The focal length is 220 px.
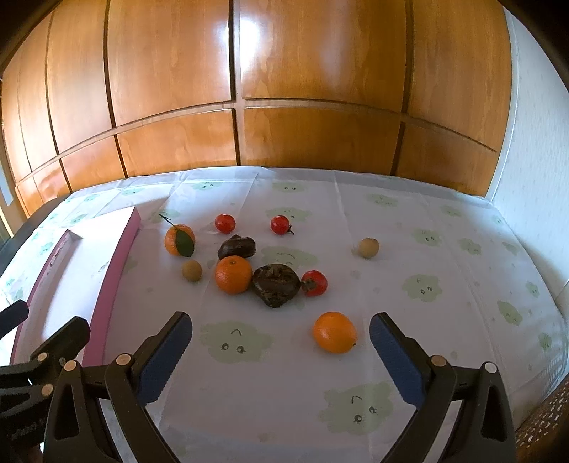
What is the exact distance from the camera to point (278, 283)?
210mm

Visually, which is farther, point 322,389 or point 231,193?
point 231,193

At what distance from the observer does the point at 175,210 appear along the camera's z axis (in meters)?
0.345

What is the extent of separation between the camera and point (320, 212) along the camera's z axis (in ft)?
1.127

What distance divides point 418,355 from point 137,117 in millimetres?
668

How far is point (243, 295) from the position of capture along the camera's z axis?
22.3cm

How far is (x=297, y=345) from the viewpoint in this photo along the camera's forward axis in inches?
7.17

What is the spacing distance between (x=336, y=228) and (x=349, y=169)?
0.247m

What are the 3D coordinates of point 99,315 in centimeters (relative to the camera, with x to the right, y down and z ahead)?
(-18.8, 6.9, 16.1)

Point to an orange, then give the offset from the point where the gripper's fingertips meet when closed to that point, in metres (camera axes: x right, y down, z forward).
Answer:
(334, 332), offset (0.043, 0.031, 0.035)

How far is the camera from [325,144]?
447 mm

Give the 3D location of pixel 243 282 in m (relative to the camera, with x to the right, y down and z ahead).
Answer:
(-0.036, 0.033, 0.212)

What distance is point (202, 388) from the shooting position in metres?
0.147

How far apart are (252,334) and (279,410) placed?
75mm

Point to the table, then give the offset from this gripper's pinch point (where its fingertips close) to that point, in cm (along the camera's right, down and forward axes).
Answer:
(444, 249), offset (26.4, -3.6, 15.1)

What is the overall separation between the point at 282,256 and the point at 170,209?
0.228m

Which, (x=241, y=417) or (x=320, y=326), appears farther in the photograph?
(x=320, y=326)

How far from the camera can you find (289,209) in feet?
1.138

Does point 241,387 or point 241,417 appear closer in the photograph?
point 241,417
